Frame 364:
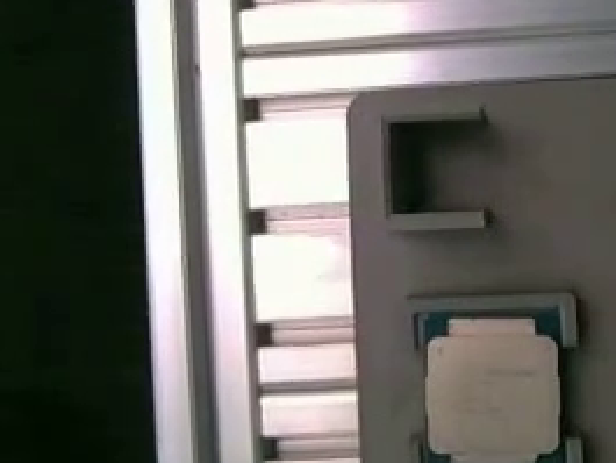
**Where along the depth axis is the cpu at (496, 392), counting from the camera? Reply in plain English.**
The distance between the lens and the cpu at (496, 392) is 29.9 centimeters.

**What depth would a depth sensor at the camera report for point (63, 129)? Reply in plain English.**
From the viewpoint of this photo, point (63, 129) is 124.1 centimeters away.

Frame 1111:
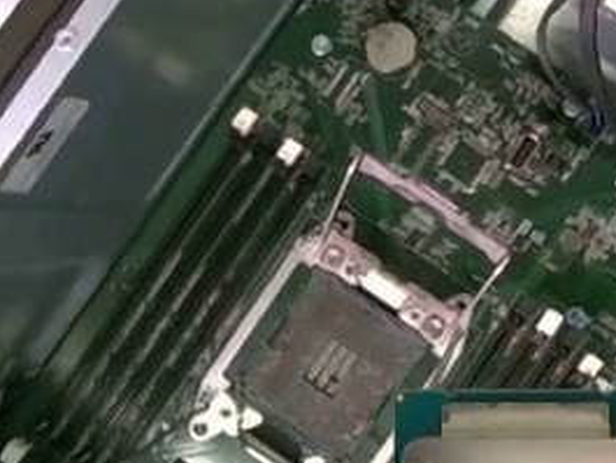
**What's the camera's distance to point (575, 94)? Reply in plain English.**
In this image, the depth of point (575, 94) is roughly 34.3 centimeters.

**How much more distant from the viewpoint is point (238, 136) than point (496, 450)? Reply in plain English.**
The offset in depth of point (238, 136) relative to point (496, 450) is 20.0 centimeters.

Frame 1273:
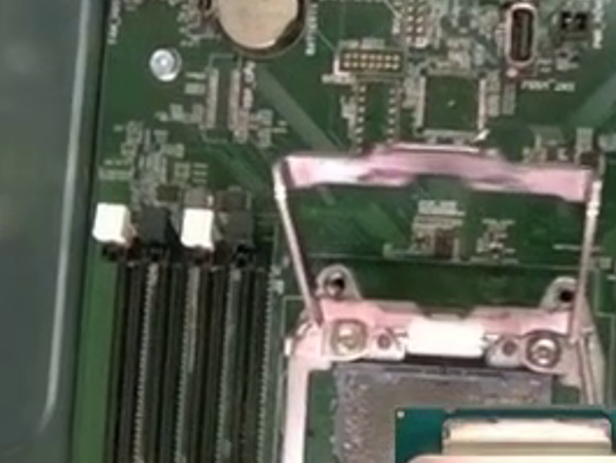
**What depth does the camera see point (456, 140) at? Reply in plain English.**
The photo places point (456, 140) at a depth of 22.3 centimeters.

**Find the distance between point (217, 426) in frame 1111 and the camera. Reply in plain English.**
From the lens, point (217, 426) in frame 1111 is about 36.8 centimeters away.

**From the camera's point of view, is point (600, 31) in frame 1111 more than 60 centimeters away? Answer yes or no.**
no

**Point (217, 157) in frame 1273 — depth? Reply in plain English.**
Looking through the camera, point (217, 157) in frame 1273 is about 23.5 centimeters away.

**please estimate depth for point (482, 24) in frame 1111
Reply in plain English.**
The camera is separated from point (482, 24) in frame 1111 by 35.1 centimeters.

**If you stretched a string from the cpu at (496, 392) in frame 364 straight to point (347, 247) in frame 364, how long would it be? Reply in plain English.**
The distance of the cpu at (496, 392) in frame 364 from point (347, 247) in frame 364 is about 7.3 centimeters.

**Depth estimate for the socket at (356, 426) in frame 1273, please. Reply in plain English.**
The socket at (356, 426) in frame 1273 appears at a camera distance of 22.5 centimeters.

